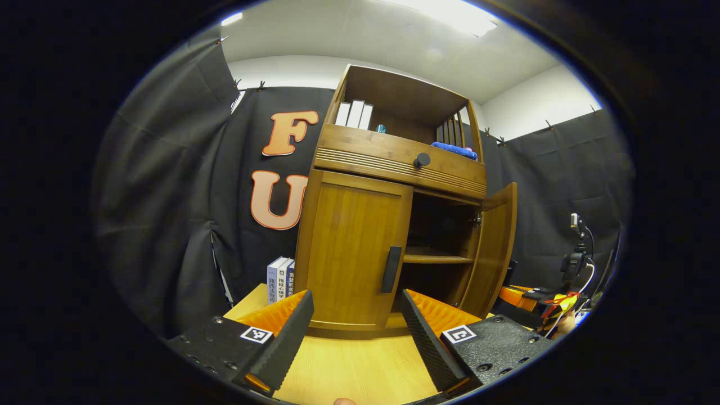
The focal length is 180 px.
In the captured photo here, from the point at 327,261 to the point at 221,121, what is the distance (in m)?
0.98

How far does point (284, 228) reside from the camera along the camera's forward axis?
83.4 cm

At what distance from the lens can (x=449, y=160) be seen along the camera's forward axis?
1.610 ft

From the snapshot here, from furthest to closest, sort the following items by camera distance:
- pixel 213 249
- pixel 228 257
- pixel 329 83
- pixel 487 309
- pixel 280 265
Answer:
pixel 329 83 > pixel 228 257 > pixel 213 249 > pixel 280 265 > pixel 487 309

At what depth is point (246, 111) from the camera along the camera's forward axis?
30.45 inches

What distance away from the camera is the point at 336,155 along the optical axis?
0.44 meters

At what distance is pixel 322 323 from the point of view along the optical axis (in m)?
0.42

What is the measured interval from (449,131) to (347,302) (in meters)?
0.93

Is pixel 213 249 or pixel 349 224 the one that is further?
pixel 213 249

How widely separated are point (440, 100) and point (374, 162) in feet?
2.03

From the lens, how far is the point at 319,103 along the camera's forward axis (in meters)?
0.86

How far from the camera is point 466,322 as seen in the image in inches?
2.99

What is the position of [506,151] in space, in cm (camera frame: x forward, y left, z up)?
(97.3, -113.7, 48.0)

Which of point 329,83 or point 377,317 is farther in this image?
point 329,83

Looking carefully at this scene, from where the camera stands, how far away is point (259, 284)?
29.86 inches

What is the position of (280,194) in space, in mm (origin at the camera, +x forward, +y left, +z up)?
(821, 380, 64)

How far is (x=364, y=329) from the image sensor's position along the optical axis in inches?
17.16

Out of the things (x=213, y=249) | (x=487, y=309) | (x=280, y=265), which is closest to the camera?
(x=487, y=309)

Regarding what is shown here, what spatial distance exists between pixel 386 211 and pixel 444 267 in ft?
1.46

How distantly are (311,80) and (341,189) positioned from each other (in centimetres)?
103.8

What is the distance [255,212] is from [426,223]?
0.86 metres

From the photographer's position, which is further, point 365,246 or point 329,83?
point 329,83

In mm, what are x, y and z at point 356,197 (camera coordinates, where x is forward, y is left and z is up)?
(443, 6, 23)
